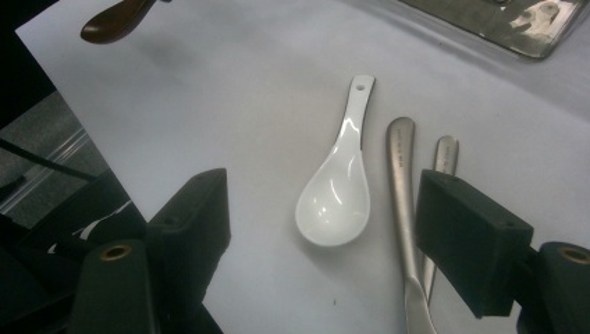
- Camera-to-shiny white spoon at column 337, row 194 range? Answer in a sentence.
- The camera sees the shiny white spoon at column 337, row 194 at a depth of 192 millimetres.
- What is the true 3D distance from the shiny white spoon at column 337, row 194 to the point at column 156, row 49? Answer in a sentence.
- The estimated distance from the point at column 156, row 49 to the shiny white spoon at column 337, row 194 is 237 millimetres.
- Can you tell me which is farther away, the point at column 245, row 20 or the point at column 490, row 226? Answer in a sentence.
- Checking the point at column 245, row 20 against the point at column 490, row 226, the farther from the camera turns out to be the point at column 245, row 20.
- Guess how far the point at column 156, row 49 is from the lens. Answer in a sentence.
- The point at column 156, row 49 is at a depth of 298 millimetres.
